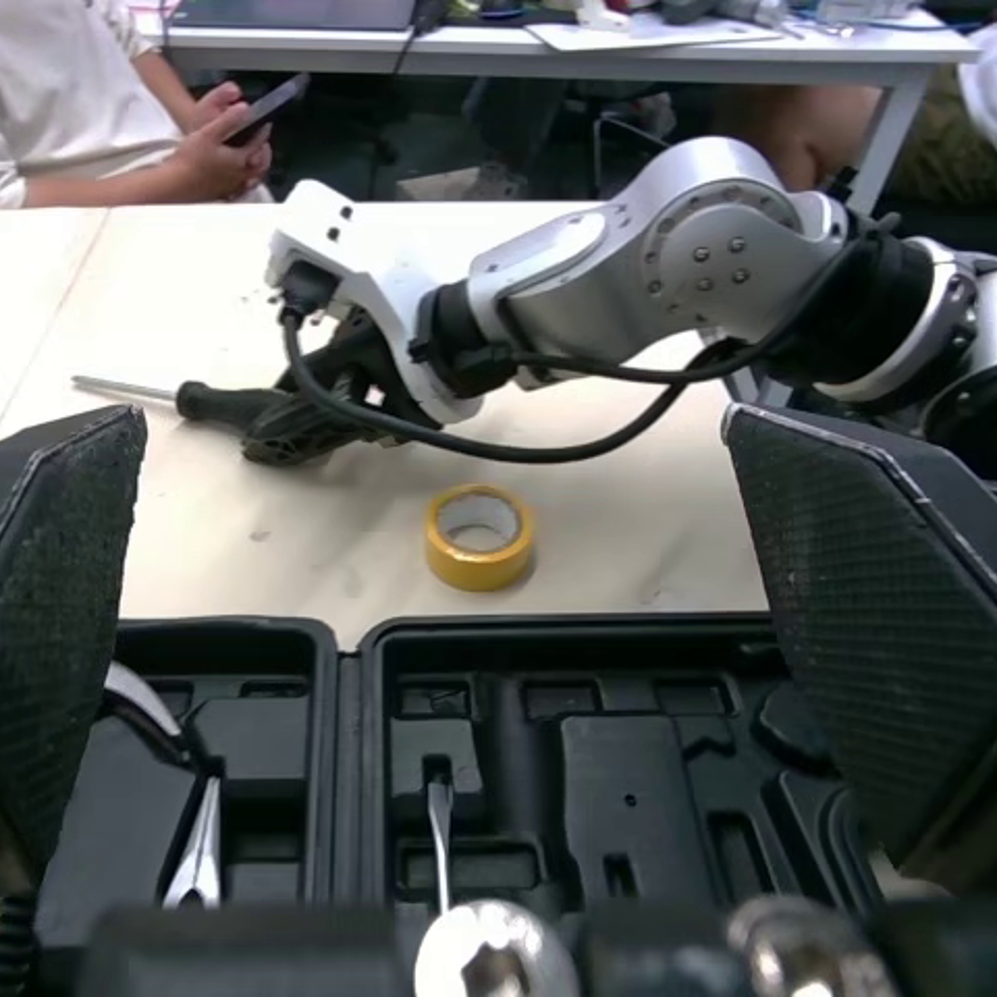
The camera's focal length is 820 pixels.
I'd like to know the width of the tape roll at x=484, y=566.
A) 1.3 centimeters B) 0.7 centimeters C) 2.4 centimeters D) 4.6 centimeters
D
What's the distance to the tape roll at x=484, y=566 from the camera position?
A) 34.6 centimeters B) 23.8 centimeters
A
